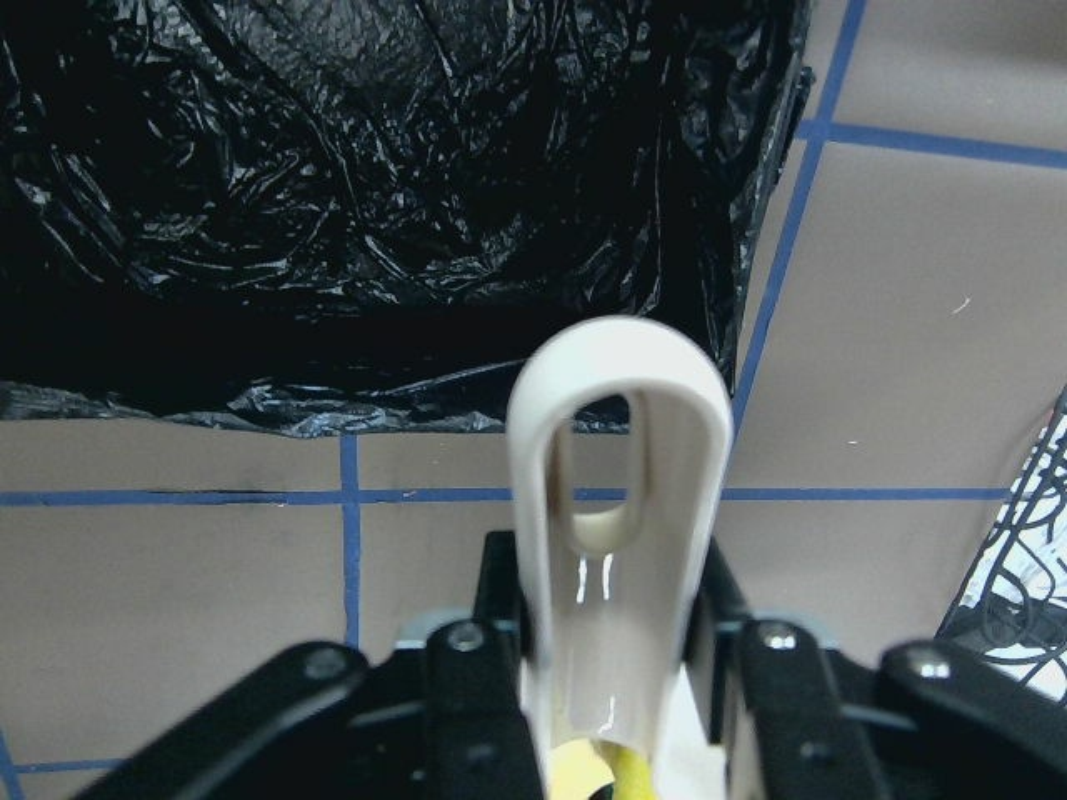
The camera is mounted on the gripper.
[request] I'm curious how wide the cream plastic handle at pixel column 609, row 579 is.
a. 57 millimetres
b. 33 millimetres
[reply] b. 33 millimetres
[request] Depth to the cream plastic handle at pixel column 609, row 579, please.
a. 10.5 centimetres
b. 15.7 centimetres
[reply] b. 15.7 centimetres
